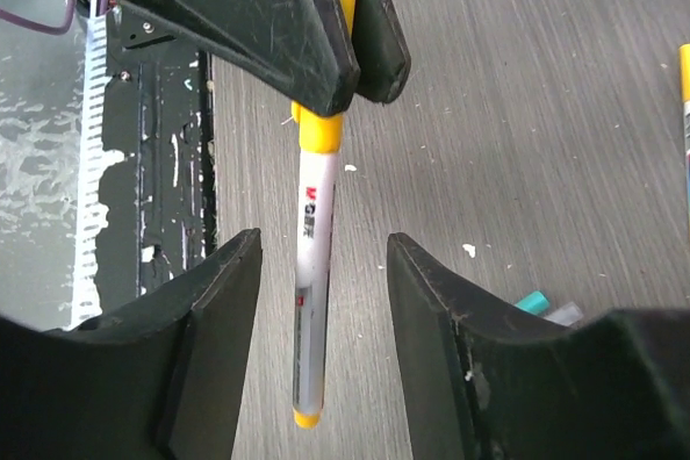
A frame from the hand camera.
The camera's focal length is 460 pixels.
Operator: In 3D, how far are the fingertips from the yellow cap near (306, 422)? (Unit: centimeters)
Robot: 6.0
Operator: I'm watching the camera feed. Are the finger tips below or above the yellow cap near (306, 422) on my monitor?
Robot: above
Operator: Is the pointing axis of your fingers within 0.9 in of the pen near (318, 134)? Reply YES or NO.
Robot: NO
